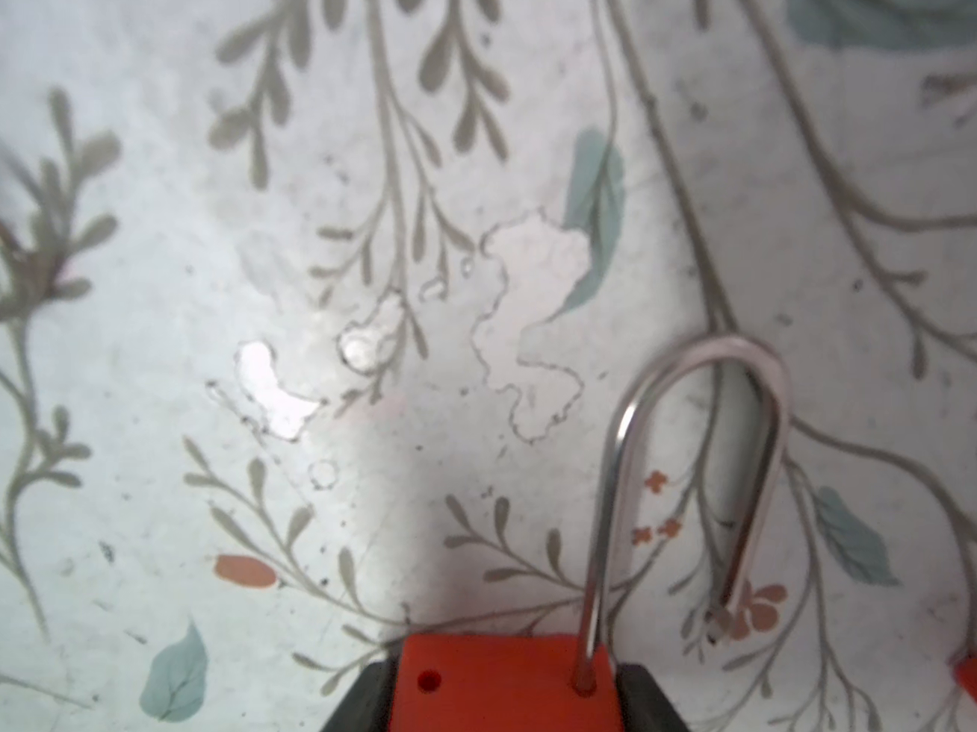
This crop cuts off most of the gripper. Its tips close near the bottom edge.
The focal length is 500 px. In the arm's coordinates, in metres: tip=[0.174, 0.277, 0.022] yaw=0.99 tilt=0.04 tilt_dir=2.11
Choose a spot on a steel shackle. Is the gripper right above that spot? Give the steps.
Steel shackle: at (604, 533)
Spot straight below the gripper: (502, 692)
Error right in the image ~ 0.018 m
Error up in the image ~ 0.031 m
Image right, in the arm's axes = (cos(yaw), sin(yaw)) = (cos(0.99), sin(0.99)) = (0.549, 0.836)
Image up, in the arm's axes = (-sin(yaw), cos(yaw)) = (-0.836, 0.549)
Move = error right * image right + error up * image up = 0.018 * (0.549, 0.836) + 0.031 * (-0.836, 0.549) = (-0.016, 0.032) m
New position = tip + move = (0.174, 0.277) + (-0.016, 0.032) = (0.158, 0.309) m
Distance to move = sqrt((-0.016)**2 + 0.032**2) = 0.036 m
Lined up (within 0.02 m)? 0.036 >= 0.02, so no
